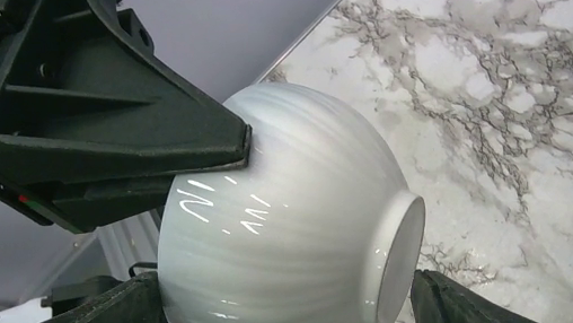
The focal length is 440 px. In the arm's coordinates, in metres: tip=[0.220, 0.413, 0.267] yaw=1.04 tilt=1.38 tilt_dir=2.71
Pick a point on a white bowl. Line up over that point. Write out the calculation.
White bowl: pixel (288, 253)
Where the gripper would land: (288, 283)
Error right in the image ≈ 0.010 m
Error up in the image ≈ 0.001 m
Image right, in the arm's axes = (cos(yaw), sin(yaw)) = (cos(1.04), sin(1.04)) = (0.506, 0.862)
Image up, in the arm's axes = (-sin(yaw), cos(yaw)) = (-0.862, 0.506)
Move = error right * image right + error up * image up = 0.010 * (0.506, 0.862) + 0.001 * (-0.862, 0.506) = (0.004, 0.009) m
Target = tip + move = (0.220, 0.413) + (0.004, 0.009) = (0.224, 0.422) m
Length of the move = sqrt(0.004^2 + 0.009^2) = 0.010 m
Lined up already (within 0.02 m)? 0.010 < 0.02, so yes
